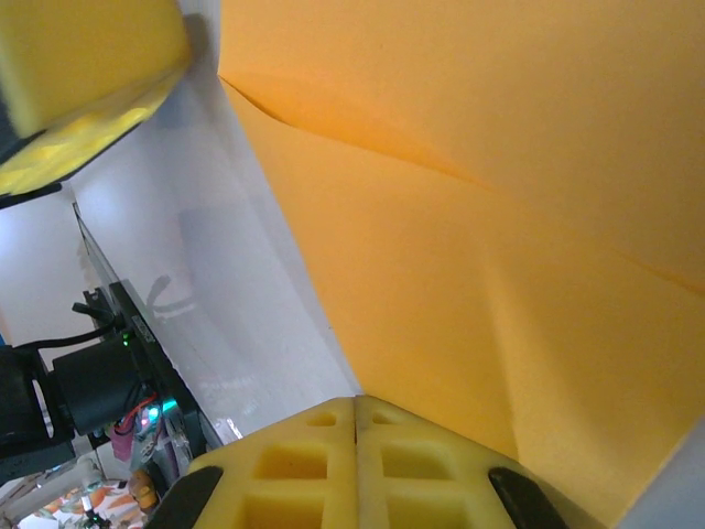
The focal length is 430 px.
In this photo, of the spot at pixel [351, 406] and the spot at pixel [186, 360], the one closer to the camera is the spot at pixel [351, 406].
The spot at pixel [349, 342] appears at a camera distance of 0.093 m.
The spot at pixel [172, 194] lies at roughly 0.170 m from the camera.
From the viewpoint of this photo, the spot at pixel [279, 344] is 0.128 m away.
